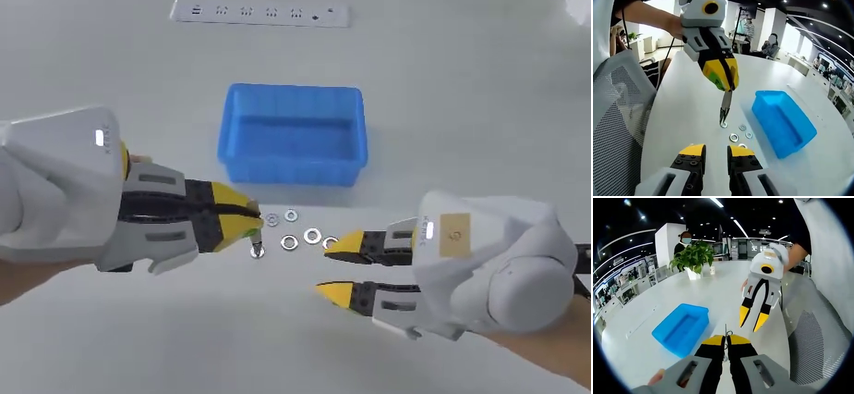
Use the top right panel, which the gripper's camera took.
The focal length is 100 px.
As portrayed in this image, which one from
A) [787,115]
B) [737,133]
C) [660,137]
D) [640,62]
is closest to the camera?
[660,137]

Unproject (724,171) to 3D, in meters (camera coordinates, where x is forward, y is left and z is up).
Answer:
(0.132, -0.003, -0.118)

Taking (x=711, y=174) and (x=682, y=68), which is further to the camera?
(x=682, y=68)

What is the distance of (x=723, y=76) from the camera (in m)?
0.133

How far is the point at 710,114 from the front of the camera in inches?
8.91

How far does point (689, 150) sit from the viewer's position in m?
0.086

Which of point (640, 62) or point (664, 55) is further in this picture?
point (664, 55)

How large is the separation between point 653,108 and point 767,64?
2.474 feet

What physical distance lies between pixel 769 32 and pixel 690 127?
14.398ft

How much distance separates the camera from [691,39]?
132mm

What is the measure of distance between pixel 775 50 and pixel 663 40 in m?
4.063

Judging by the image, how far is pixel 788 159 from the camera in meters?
0.155

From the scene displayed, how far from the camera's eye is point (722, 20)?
0.147 meters

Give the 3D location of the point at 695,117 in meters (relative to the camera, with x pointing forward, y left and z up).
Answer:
(0.212, 0.060, -0.042)

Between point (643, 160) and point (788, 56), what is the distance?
3.410 meters

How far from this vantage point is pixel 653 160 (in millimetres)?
115

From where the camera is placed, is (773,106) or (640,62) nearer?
(773,106)

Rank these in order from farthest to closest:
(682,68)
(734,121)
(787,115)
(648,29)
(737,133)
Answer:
(648,29)
(682,68)
(787,115)
(734,121)
(737,133)

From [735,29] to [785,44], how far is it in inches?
139.57

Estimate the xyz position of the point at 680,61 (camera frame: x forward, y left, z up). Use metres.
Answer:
(0.457, 0.215, 0.187)

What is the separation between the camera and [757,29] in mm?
3407

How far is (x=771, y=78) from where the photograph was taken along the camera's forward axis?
47.3 cm

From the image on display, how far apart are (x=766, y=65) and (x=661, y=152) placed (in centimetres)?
75.4
